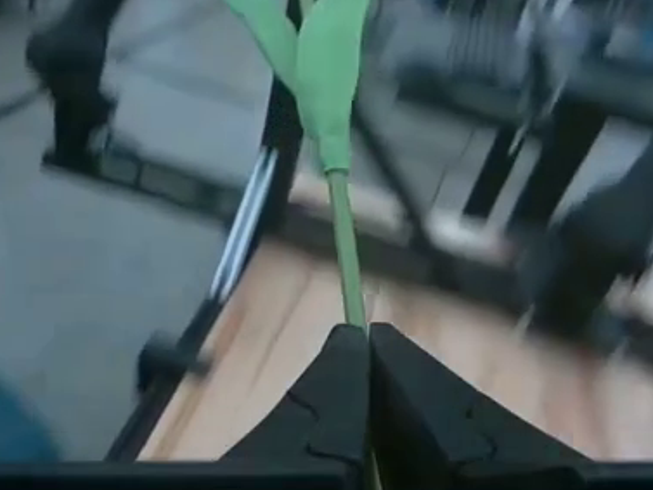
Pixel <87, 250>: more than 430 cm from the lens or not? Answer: no
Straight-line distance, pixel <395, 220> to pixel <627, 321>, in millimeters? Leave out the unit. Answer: 296
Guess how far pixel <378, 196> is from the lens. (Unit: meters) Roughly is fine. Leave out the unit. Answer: 0.75
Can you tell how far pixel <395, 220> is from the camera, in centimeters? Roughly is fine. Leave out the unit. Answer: 72
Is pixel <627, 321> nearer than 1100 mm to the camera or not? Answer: yes
